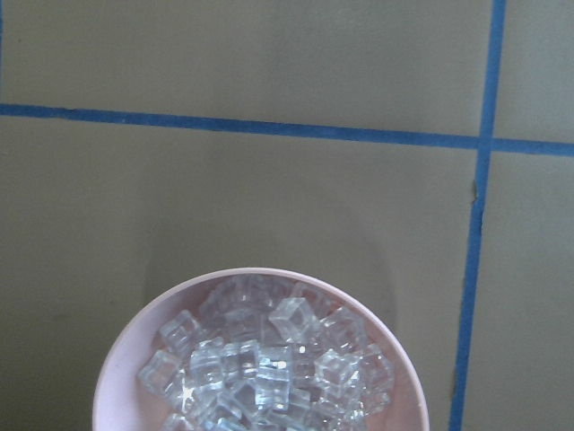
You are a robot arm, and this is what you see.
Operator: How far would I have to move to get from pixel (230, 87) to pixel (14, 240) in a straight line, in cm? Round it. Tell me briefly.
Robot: Roughly 23 centimeters.
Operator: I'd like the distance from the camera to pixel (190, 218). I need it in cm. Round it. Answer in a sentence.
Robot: It's 34 centimeters away.
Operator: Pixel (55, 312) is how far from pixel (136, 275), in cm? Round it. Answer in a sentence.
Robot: The distance is about 8 centimeters.
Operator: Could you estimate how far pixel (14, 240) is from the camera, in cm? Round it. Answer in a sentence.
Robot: It's 35 centimeters away.
